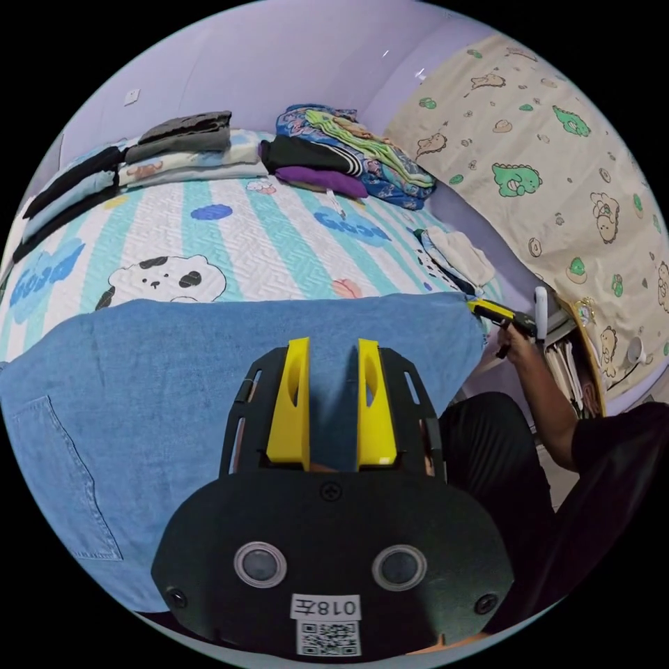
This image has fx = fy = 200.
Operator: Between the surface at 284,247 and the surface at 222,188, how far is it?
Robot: I'd say 27.1 centimetres.
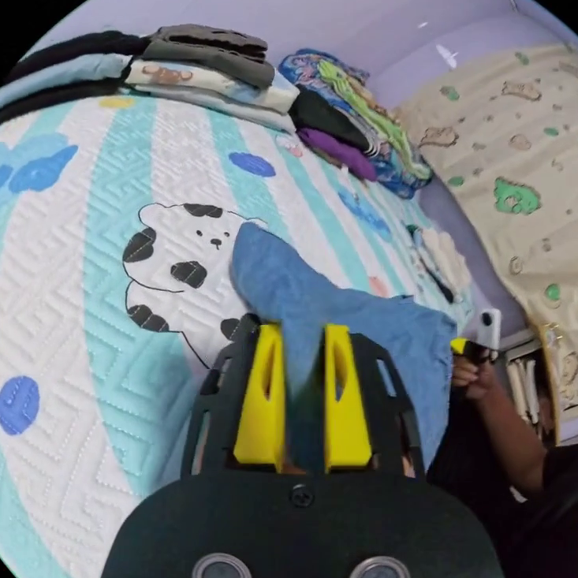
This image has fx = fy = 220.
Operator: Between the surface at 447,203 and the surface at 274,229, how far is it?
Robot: I'd say 126.5 centimetres.
